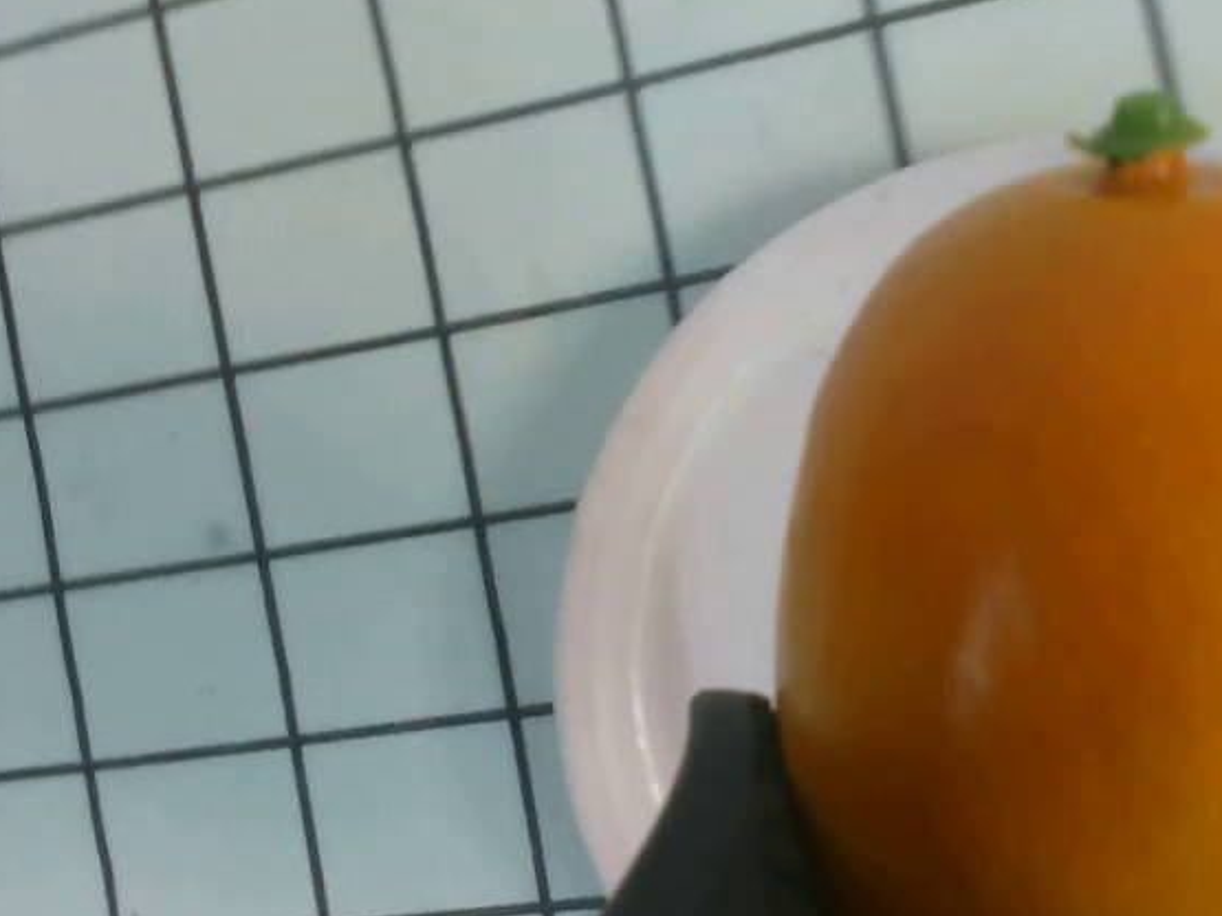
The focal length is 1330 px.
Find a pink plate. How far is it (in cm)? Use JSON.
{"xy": [659, 527], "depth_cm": 25.5}
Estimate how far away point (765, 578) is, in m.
0.254
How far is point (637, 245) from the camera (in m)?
0.263
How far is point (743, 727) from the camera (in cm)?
10.5
